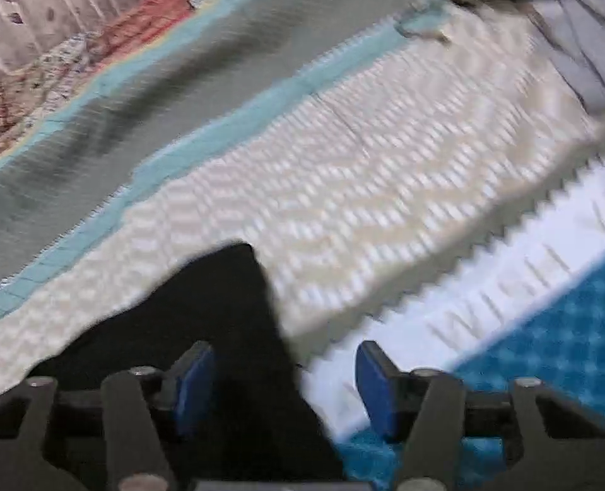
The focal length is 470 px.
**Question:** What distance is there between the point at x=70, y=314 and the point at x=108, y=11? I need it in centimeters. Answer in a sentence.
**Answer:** The straight-line distance between the point at x=70, y=314 and the point at x=108, y=11 is 110.3 centimeters.

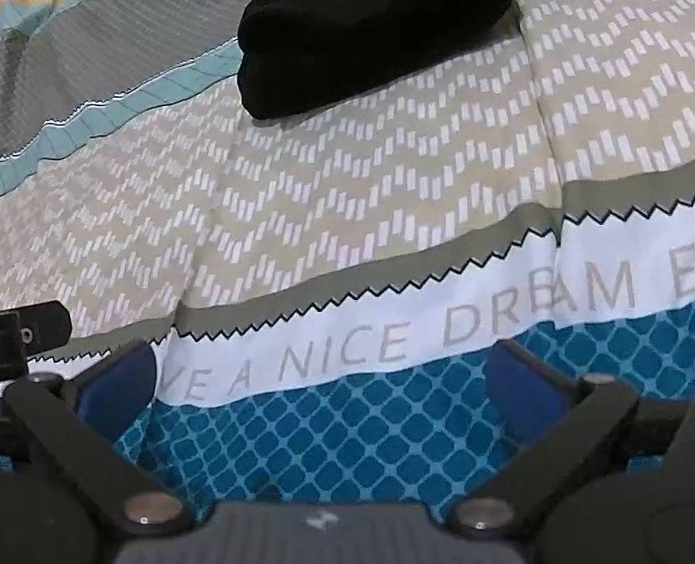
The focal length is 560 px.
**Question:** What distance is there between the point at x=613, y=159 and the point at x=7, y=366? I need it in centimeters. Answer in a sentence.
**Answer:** The straight-line distance between the point at x=613, y=159 and the point at x=7, y=366 is 22.5 centimeters.

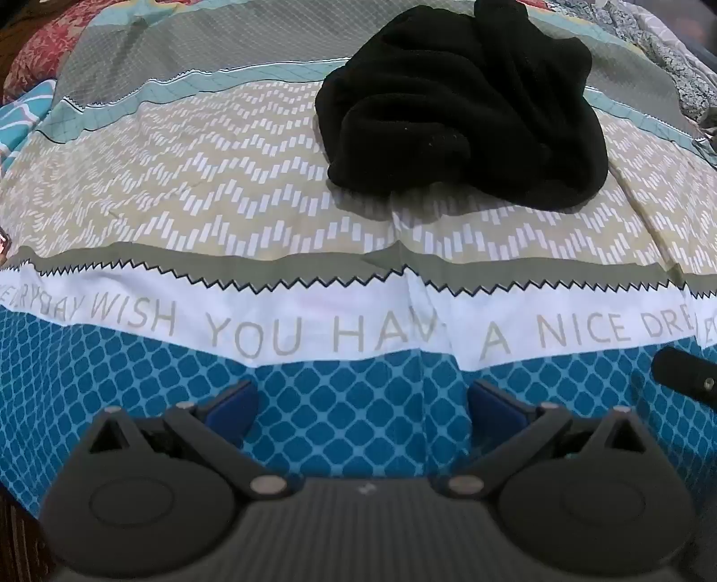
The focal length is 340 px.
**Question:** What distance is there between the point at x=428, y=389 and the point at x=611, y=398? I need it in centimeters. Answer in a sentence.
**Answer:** The straight-line distance between the point at x=428, y=389 and the point at x=611, y=398 is 8.4 centimeters.

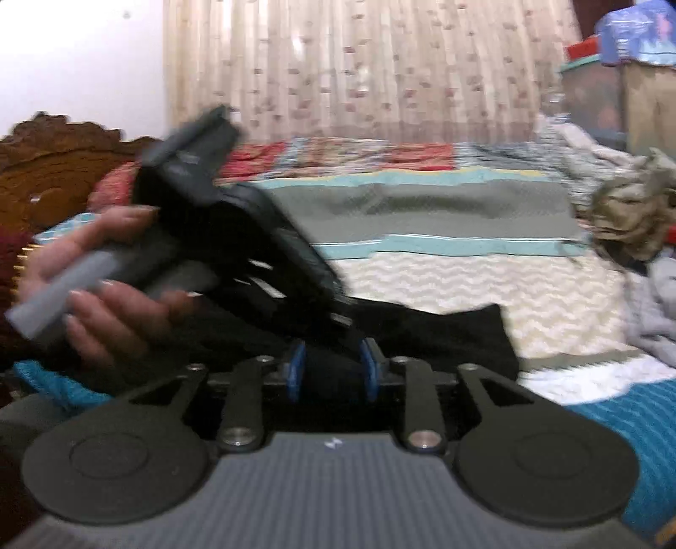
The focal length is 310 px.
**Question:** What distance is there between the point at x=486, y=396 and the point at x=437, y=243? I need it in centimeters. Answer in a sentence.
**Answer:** The straight-line distance between the point at x=486, y=396 and the point at x=437, y=243 is 50.7 centimeters.

